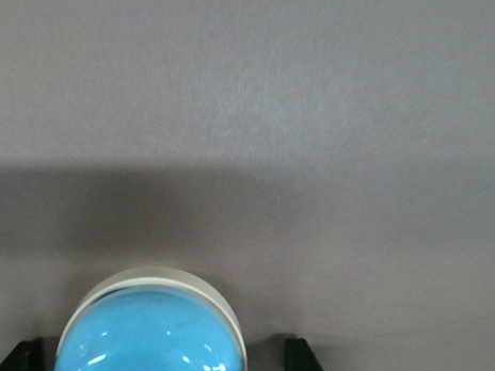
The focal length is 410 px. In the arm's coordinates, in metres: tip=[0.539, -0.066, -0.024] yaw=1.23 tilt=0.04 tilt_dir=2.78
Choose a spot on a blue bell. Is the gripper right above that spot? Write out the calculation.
Blue bell: at (149, 366)
Going straight down, the gripper lands at: (162, 348)
Gap right in the image: about -0.001 m
Gap up in the image: about 0.018 m (measured in the arm's xy plane; from this camera angle, the point appears below the landing spot)
Image right, in the arm's axes = (cos(yaw), sin(yaw)) = (cos(1.23), sin(1.23)) = (0.334, 0.942)
Image up, in the arm's axes = (-sin(yaw), cos(yaw)) = (-0.942, 0.334)
Move = gap right * image right + gap up * image up = -0.001 * (0.334, 0.942) + 0.018 * (-0.942, 0.334) = (-0.017, 0.005) m
Target = tip + move = (0.539, -0.066) + (-0.017, 0.005) = (0.522, -0.061) m
Distance to move = sqrt((-0.017)^2 + 0.005^2) = 0.018 m
Lined up (within 0.02 m)? 0.018 < 0.02, so yes
